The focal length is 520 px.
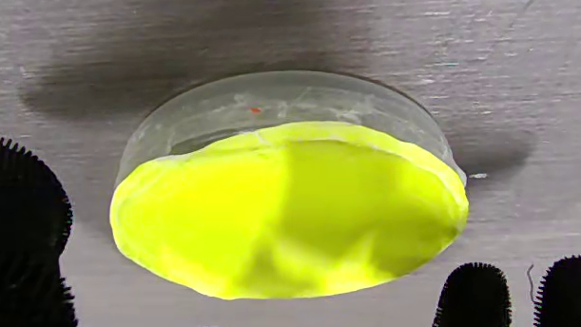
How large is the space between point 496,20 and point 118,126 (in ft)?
0.271

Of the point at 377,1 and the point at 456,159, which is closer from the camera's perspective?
the point at 377,1

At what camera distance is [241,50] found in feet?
0.330

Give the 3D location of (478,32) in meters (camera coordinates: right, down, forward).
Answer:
(0.035, -0.025, 0.098)

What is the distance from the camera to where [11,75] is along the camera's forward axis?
0.340ft

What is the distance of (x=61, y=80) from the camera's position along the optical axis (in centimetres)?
10.5

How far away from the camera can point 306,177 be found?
104 millimetres

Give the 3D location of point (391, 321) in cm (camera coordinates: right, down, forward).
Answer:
(4.3, 6.8, 22.5)

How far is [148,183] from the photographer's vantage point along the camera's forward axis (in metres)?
0.107

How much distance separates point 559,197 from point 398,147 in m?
0.077

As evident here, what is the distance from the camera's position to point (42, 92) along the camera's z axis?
4.24 inches

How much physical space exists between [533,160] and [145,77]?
99 millimetres

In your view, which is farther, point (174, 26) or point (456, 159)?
point (456, 159)

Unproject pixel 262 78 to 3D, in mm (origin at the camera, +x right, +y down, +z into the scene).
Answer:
(-6, -17, 105)

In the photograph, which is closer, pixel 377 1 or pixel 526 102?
pixel 377 1

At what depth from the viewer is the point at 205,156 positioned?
100 millimetres

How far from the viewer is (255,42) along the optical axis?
3.89 inches

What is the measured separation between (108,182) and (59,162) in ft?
0.046

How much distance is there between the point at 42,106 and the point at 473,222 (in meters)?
0.126

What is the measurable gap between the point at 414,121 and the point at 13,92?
3.32 inches

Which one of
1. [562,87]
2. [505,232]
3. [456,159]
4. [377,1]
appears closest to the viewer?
[377,1]

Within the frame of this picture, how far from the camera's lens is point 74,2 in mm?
90

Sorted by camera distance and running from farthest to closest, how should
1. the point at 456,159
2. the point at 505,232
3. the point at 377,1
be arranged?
the point at 505,232 → the point at 456,159 → the point at 377,1
